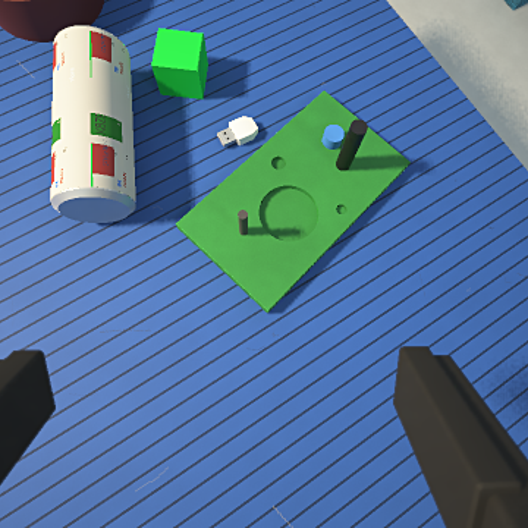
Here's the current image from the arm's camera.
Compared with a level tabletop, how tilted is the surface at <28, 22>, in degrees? 86
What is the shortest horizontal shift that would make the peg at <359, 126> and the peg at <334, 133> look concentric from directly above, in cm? 2.2
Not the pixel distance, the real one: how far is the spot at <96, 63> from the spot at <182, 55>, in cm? 6.3
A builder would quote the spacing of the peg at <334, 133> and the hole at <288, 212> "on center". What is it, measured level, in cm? 7.2
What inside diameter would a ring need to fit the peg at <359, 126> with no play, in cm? 1.2
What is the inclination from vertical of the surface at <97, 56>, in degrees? 65
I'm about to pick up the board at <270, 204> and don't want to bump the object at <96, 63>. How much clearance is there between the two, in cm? 3.0
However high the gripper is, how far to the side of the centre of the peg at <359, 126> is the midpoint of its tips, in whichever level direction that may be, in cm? 17.8
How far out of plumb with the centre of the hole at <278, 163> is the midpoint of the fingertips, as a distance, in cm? 16.2
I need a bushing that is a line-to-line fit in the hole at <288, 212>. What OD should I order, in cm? 4.5
